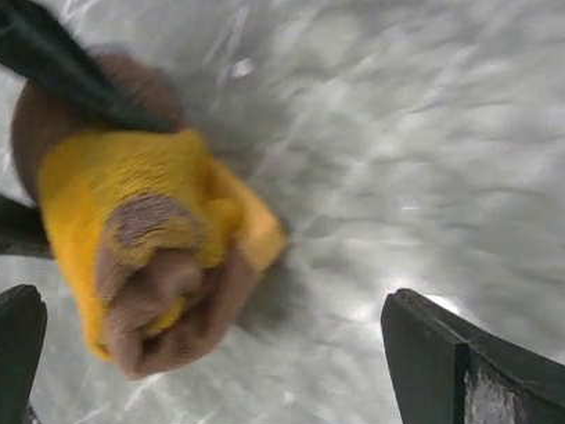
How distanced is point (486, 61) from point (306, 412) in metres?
0.121

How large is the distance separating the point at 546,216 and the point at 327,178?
6.8 cm

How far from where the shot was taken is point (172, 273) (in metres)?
0.176

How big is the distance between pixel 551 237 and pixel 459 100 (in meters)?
0.042

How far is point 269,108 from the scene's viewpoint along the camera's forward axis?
212 millimetres

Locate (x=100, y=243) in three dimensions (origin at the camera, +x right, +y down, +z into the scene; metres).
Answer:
(-0.053, 0.009, 0.171)

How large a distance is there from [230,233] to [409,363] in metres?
0.088

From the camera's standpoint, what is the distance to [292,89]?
204mm

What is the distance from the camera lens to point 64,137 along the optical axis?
212 mm

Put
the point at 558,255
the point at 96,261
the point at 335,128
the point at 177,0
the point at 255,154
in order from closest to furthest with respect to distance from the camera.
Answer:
1. the point at 558,255
2. the point at 96,261
3. the point at 335,128
4. the point at 255,154
5. the point at 177,0

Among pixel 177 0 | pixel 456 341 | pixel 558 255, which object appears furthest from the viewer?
pixel 177 0

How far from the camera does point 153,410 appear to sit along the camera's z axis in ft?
0.878

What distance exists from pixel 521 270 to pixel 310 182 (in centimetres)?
7.3

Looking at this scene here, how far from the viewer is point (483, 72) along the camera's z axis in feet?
0.513

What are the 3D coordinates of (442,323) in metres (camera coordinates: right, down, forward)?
(0.029, 0.021, 0.113)

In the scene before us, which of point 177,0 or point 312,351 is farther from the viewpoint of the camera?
point 177,0

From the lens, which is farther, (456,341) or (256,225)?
(256,225)

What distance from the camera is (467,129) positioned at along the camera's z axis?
16.0 centimetres

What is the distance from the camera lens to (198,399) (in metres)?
0.243

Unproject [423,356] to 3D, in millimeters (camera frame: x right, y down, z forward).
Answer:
(27, 28, 118)

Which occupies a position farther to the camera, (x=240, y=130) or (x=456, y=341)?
(x=240, y=130)

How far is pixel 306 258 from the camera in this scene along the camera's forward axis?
19.9 cm
